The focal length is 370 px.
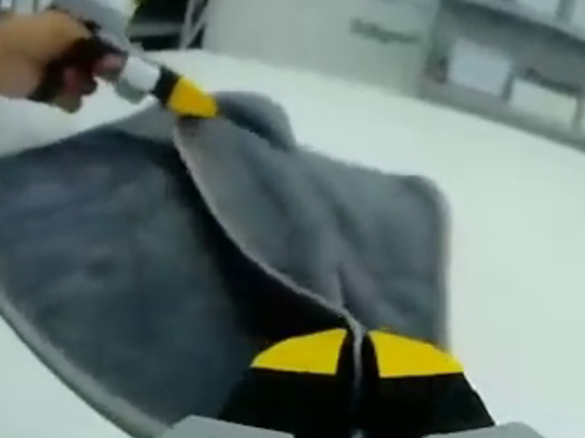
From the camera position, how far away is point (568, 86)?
6.629ft

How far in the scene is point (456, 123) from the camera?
75.1 cm

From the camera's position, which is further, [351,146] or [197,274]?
[351,146]

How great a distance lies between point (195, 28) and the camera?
2.539 meters

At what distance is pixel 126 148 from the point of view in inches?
12.75

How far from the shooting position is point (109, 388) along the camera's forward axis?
5.35 inches

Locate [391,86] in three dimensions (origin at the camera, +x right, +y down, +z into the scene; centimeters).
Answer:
(72.0, -96.9, 254.5)

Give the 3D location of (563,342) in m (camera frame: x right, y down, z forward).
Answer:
(0.169, 0.089, 0.186)

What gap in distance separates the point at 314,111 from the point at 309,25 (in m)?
2.291

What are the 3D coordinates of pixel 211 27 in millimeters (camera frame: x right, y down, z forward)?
(-703, -1504, 2665)

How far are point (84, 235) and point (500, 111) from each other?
7.261 ft

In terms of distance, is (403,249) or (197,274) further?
(403,249)

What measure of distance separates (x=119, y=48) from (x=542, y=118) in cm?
239.2

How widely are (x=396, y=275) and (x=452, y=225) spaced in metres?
0.115

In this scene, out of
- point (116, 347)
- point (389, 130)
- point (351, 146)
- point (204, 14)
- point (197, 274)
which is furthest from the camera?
point (204, 14)

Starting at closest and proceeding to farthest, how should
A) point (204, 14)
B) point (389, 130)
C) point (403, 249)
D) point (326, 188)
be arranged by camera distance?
point (403, 249) → point (326, 188) → point (389, 130) → point (204, 14)

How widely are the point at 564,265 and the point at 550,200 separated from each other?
18.9 centimetres

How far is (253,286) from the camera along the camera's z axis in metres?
0.207

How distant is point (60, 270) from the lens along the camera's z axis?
0.588ft

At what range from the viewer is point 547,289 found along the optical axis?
238mm

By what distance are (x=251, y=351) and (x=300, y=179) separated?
177 mm

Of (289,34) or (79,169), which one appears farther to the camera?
(289,34)

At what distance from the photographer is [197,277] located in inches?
8.20
